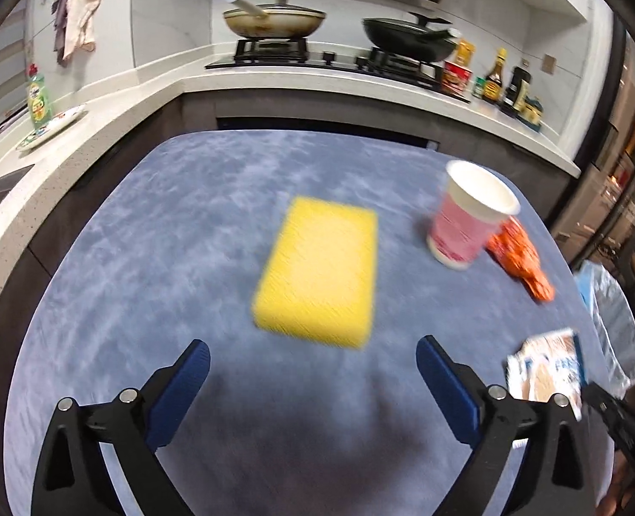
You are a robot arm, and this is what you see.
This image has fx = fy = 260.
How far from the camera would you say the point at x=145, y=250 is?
about 8.5 inches

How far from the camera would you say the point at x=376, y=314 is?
about 7.6 inches

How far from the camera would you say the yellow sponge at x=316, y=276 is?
about 7.0 inches

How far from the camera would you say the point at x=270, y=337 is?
about 6.9 inches

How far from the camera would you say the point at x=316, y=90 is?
about 20.4 inches

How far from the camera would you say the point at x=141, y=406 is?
about 2.3 inches

